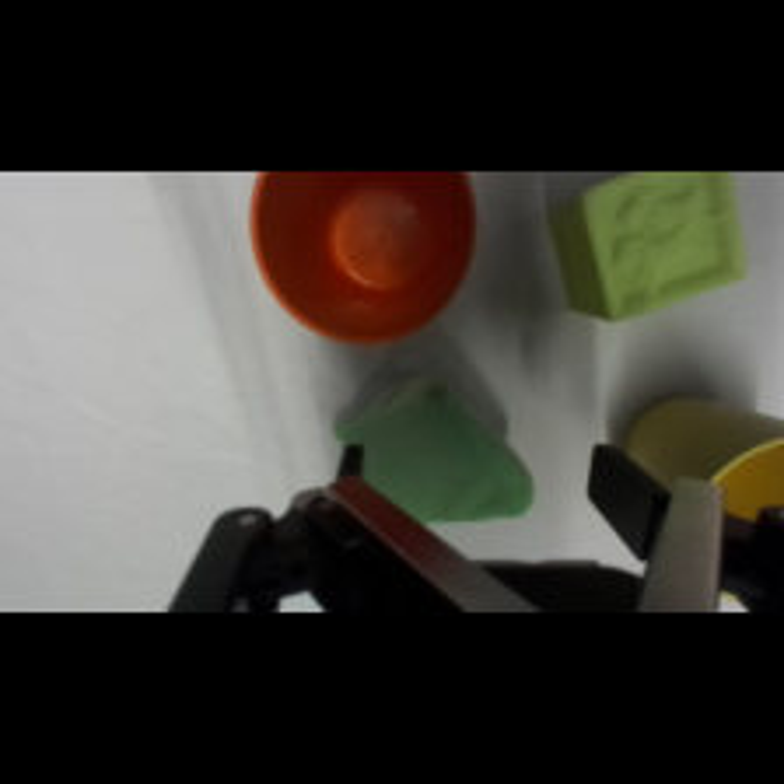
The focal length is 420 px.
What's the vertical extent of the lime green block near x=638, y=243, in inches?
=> 2.0 inches
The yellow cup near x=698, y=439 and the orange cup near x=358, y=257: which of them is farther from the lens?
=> the orange cup
